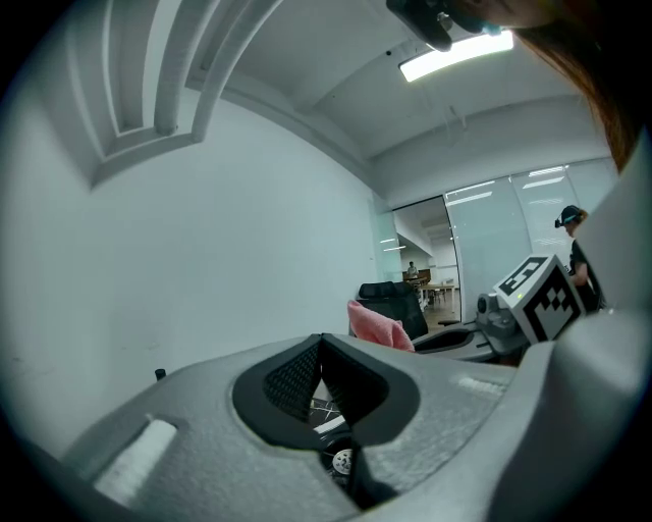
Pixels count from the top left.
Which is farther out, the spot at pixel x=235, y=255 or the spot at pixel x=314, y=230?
The more distant is the spot at pixel x=314, y=230.

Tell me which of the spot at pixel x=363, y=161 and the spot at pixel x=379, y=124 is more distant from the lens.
It's the spot at pixel x=363, y=161.

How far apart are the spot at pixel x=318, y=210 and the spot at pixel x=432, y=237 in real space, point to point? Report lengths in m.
Best guess: 2.86 m.

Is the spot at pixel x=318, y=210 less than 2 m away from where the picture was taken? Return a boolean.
true

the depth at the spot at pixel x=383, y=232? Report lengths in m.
Depth: 2.23 m.

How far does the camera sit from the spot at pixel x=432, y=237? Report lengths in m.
Roughly 2.88 m.

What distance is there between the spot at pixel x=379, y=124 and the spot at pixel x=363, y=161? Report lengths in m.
~0.73 m

